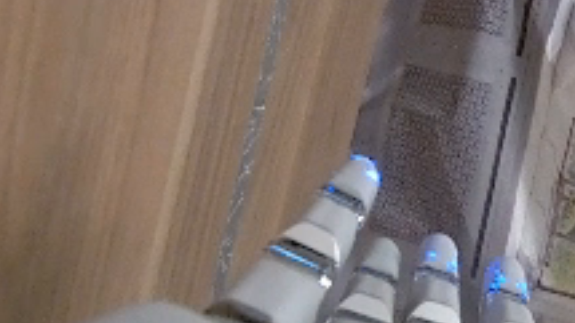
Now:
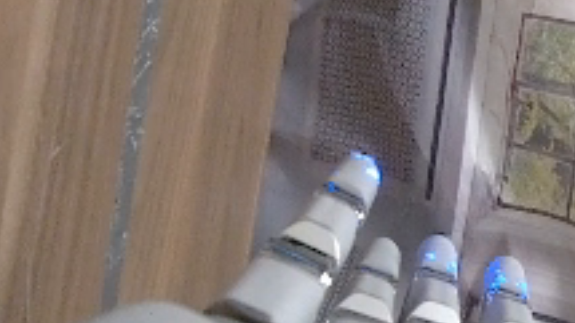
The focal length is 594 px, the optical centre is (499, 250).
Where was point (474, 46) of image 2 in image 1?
[526, 141]
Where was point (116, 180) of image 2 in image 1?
[207, 298]
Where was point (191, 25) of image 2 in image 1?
[276, 151]
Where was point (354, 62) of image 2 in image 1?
[414, 148]
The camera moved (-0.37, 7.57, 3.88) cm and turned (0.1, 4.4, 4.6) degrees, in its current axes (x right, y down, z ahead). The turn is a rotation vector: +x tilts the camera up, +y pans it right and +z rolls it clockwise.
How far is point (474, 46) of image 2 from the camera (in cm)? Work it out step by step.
In image 1: (526, 141)
Lens distortion: small, but non-square pixels can throw off triangulation
Depth: about 53.9 cm
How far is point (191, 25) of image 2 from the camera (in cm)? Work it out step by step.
In image 1: (276, 151)
Lens distortion: small, but non-square pixels can throw off triangulation
Depth: about 35.1 cm
